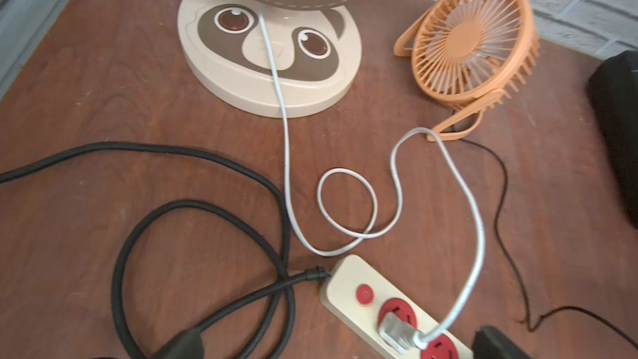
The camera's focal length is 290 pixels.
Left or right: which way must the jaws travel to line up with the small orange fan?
Right
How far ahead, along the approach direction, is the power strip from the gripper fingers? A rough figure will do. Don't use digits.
Eleven centimetres
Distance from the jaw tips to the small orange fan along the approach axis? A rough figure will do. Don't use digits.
Twenty-seven centimetres
